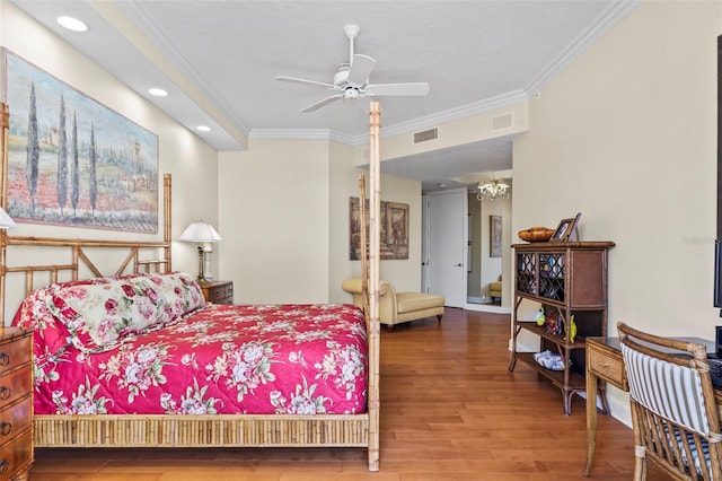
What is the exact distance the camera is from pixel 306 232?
550 centimetres

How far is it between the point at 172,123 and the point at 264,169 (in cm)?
149

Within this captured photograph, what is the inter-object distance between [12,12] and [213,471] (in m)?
2.87

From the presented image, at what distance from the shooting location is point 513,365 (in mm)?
3775

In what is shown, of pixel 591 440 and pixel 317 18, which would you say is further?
pixel 317 18

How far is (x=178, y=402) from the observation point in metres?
2.12

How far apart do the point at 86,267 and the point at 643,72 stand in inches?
162

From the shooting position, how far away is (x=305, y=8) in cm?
269

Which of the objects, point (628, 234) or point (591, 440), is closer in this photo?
point (591, 440)

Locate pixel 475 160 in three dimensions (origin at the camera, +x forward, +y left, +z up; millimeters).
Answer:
(5508, -1643, 1141)

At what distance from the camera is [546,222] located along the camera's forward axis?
3.77 metres

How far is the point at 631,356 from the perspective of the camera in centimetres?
155

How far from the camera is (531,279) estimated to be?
347 cm

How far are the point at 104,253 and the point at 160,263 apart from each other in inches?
32.2

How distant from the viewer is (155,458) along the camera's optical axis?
7.34 feet

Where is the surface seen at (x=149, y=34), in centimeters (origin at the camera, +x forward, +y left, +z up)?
(289, 159, 155)

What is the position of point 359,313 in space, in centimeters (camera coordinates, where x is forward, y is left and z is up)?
(329, 1, -62)

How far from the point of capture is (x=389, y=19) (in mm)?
2812

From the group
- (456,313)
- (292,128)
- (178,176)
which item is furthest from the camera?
(456,313)

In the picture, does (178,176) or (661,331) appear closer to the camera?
(661,331)

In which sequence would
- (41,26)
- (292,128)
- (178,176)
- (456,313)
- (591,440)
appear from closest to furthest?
(591,440) < (41,26) < (178,176) < (292,128) < (456,313)

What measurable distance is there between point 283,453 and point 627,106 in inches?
127

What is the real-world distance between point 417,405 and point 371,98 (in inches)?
120
